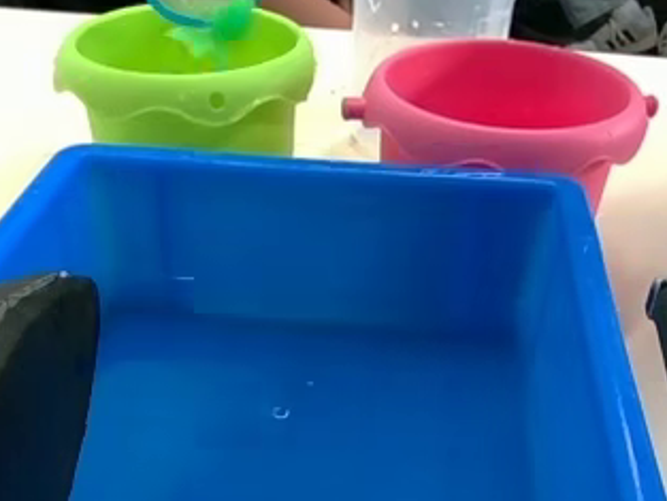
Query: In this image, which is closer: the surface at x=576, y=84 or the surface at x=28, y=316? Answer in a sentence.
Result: The surface at x=28, y=316 is closer to the camera.
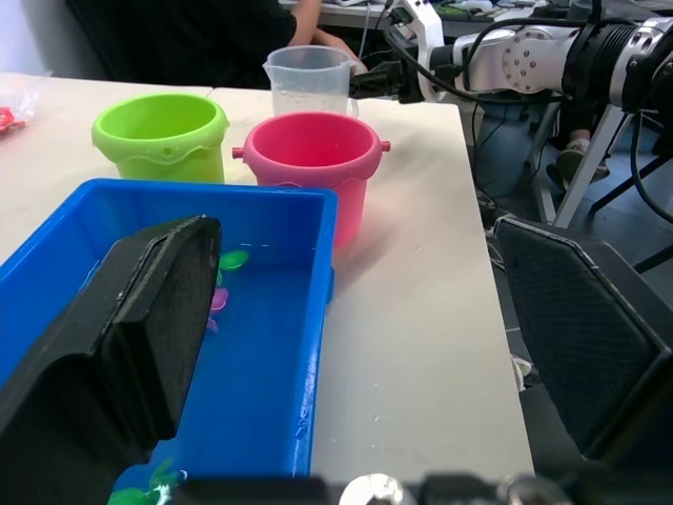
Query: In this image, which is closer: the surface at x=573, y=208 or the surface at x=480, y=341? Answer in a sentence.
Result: The surface at x=480, y=341 is closer to the camera.
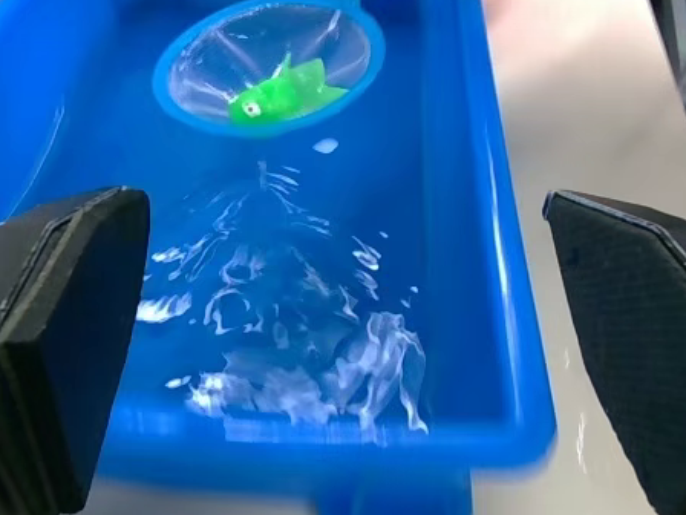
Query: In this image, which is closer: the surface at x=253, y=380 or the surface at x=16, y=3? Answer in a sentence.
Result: The surface at x=253, y=380 is closer to the camera.
